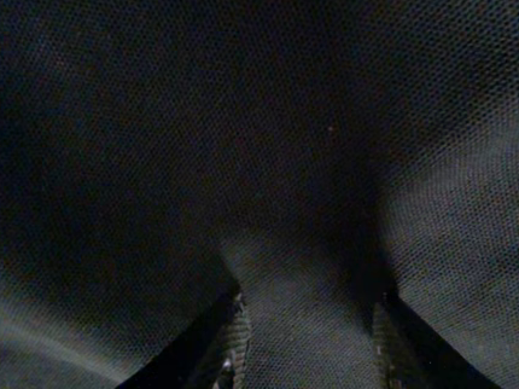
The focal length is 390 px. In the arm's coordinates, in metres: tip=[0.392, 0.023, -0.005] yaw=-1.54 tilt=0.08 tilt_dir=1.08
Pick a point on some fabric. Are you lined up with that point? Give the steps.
Fabric: at (319, 131)
Where the gripper would land: (309, 305)
Offset right in the image: about 0.002 m
Offset up in the image: about 0.046 m
Image right, in the arm's axes = (cos(yaw), sin(yaw)) = (cos(-1.54), sin(-1.54)) = (0.031, -1.000)
Image up, in the arm's axes = (-sin(yaw), cos(yaw)) = (1.000, 0.031)
Move = offset right * image right + offset up * image up = 0.002 * (0.031, -1.000) + 0.046 * (1.000, 0.031) = (0.046, -0.001) m
Target = tip + move = (0.392, 0.023) + (0.046, -0.001) = (0.438, 0.022) m
Length of the move = sqrt(0.046^2 + (-0.001)^2) = 0.046 m
Lined up (within 0.02 m)? 0.046 >= 0.02, so no
